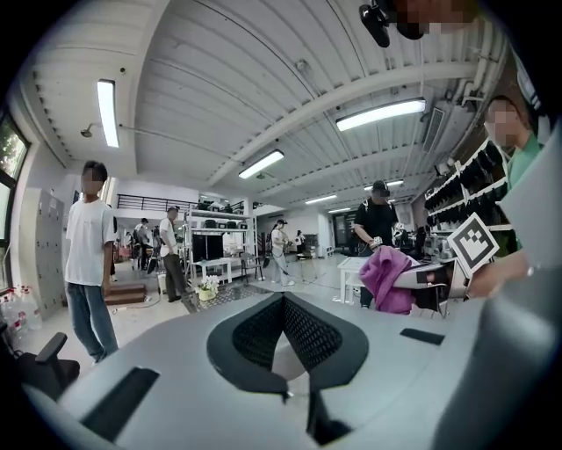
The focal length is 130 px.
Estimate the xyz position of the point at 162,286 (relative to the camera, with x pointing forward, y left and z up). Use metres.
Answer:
(2.153, 2.562, -1.313)

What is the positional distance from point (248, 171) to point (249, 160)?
1.387ft

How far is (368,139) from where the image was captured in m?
2.111

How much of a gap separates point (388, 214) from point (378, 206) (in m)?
0.165

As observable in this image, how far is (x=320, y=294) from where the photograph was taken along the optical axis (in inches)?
94.66

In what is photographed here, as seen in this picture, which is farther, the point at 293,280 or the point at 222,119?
the point at 293,280

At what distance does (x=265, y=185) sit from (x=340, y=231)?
3.917 metres

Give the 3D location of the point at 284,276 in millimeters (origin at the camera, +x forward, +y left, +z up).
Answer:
(3135, -61, -1253)

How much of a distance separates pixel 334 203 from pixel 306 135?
13.437 feet

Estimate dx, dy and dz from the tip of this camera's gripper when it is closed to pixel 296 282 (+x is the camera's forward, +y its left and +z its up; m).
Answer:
(3.124, -0.370, -1.412)

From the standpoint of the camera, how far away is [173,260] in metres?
1.935

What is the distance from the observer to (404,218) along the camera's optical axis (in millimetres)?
4732

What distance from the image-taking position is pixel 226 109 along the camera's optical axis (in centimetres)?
145.6

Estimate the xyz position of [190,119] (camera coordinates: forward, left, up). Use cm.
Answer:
(145.8, 137.4, 161.6)

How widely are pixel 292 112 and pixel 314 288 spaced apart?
3.315m

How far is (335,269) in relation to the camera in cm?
412.1

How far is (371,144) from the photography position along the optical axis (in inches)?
88.88

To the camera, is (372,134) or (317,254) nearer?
(372,134)

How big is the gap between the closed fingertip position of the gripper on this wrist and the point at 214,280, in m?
1.036

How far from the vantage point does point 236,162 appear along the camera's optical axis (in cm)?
254.7

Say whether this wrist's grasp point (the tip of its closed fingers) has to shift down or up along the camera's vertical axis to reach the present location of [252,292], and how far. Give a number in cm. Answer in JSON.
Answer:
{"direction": "down", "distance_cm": 53.1}

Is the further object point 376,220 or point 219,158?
point 219,158

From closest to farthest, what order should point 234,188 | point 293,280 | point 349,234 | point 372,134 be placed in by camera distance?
point 372,134 < point 293,280 < point 234,188 < point 349,234

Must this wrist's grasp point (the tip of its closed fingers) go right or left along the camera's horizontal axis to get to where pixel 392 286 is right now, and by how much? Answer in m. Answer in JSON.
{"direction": "right", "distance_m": 0.184}

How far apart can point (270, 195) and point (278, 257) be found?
280.1 cm

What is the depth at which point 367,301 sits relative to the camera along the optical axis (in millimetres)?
1547

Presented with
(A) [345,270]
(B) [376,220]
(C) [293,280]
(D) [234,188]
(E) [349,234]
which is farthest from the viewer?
(E) [349,234]
